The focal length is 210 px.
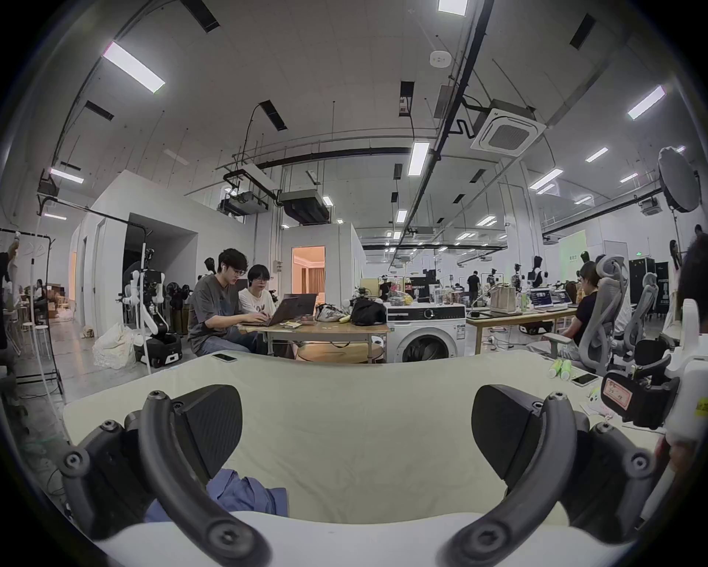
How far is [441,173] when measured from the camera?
6.483 metres

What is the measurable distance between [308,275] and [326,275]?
637mm

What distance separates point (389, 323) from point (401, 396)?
732 millimetres

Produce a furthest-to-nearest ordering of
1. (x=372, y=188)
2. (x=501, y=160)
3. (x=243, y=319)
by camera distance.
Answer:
(x=372, y=188)
(x=501, y=160)
(x=243, y=319)

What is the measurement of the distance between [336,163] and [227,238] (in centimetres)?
413.4

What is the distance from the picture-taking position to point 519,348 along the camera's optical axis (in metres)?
2.478

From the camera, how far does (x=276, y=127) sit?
4.283 m

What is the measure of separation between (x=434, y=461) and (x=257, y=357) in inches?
42.09

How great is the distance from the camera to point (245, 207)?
521.0 centimetres

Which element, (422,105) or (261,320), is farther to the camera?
(422,105)

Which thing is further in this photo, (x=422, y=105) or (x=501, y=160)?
(x=501, y=160)

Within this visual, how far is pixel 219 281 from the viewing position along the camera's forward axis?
1.397 m

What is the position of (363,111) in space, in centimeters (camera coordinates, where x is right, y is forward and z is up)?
(20.9, 389.4, 408.5)

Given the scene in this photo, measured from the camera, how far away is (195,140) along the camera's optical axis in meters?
3.813

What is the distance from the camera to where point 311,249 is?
6.587 meters

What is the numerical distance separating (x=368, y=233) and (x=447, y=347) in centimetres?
754.4

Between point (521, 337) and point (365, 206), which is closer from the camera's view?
point (521, 337)

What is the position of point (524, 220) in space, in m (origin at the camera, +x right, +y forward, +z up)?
(5.301, 4.949, 1.990)

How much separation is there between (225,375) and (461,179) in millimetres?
8727

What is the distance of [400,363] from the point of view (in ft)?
3.531

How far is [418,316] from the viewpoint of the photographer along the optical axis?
1.386 m

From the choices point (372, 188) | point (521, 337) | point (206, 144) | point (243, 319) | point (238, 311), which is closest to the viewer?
point (243, 319)

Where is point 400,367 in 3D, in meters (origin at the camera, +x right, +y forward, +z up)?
(0.235, 1.002, -0.427)
